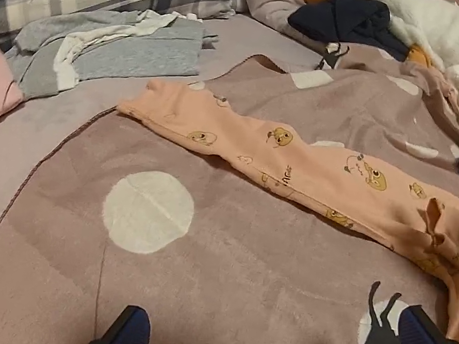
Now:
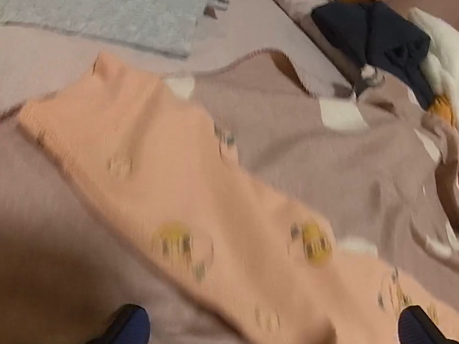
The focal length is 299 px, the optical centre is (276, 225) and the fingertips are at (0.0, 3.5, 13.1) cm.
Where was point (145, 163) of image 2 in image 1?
[181, 113]
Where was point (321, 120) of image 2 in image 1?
[294, 85]
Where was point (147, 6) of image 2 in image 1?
[165, 52]
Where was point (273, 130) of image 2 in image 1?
[259, 96]
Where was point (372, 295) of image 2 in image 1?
[338, 165]
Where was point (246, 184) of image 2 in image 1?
[238, 118]
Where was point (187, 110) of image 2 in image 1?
[198, 92]
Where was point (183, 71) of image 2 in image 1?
[197, 81]
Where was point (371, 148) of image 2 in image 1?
[339, 93]
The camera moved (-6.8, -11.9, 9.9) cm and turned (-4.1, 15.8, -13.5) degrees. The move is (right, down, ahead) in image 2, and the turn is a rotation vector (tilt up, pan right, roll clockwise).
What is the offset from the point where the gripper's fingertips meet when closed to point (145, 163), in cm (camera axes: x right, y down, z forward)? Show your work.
Same point in image 1: (181, 113)
Lens distortion: too large to triangulate
Depth ≈ 11.5 cm
Right of the camera ≈ -5.5 cm
Down from the camera ≈ -2.6 cm
Offset = (right, down, depth) - fingertips = (-5.5, -2.6, 11.5) - (0.0, 3.5, 13.1) = (-5.5, -6.1, -1.6) cm
If I closed now, would that point be between the fingertips? no
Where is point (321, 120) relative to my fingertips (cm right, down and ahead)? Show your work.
Same point in image 1: (294, 85)
Lens distortion: large, but it has little effect on this depth
With the camera's turn undone = (294, 85) rotated by (4.1, -15.8, 13.5) degrees = (247, 56)
Shift in x = 247 - 321 = -74 px
Pixels from centre = 247 - 276 = -29 px
Depth = (focal length * move right - pixels from centre * move ahead) / shift = (299 * (-6.8) - (-29) * 9.9) / (-74) = (-2033.2 - (-287.1)) / (-74) = -1746.1 / (-74) = 23.6 cm
Right of the camera ≈ 3.8 cm
Down from the camera ≈ -8.7 cm
Offset = (right, down, depth) - fingertips = (3.8, -8.7, 23.6) - (0.0, 3.5, 13.1) = (3.8, -12.2, 10.5) cm
If I closed now, would that point be between the fingertips? no
